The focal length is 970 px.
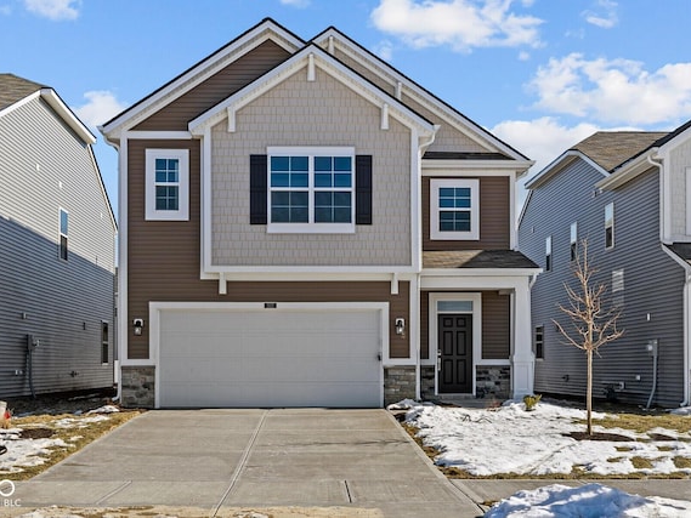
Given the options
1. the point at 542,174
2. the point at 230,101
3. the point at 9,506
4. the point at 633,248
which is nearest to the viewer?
the point at 9,506

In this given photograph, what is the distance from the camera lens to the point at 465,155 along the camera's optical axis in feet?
75.3

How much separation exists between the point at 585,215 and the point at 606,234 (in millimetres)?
2049

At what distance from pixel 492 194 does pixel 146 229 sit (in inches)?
317

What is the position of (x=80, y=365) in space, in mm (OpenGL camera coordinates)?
(-8132, -3282, -29943)

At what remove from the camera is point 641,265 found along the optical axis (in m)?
23.5

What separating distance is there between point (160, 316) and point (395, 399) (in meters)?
5.35

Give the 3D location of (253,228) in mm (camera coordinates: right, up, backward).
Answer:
(-1934, 636, -20423)

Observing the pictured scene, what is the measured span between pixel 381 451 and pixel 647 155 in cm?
1114

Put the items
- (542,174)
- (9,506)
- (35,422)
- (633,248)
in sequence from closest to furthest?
(9,506) → (35,422) → (633,248) → (542,174)

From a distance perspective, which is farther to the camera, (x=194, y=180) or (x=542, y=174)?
(x=542, y=174)

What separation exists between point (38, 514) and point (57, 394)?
57.0 ft

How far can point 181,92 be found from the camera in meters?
21.4

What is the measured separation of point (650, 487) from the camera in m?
11.6

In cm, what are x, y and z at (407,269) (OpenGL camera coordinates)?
(131, -23, -2061)

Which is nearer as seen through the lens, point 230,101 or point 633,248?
point 230,101

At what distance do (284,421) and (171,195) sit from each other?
5.95 meters

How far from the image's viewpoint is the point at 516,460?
13.1 metres

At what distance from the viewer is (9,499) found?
1048cm

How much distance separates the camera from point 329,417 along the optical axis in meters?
18.8

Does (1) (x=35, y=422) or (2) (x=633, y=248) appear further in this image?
(2) (x=633, y=248)

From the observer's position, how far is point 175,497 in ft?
35.2

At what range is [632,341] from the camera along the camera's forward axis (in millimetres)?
24433
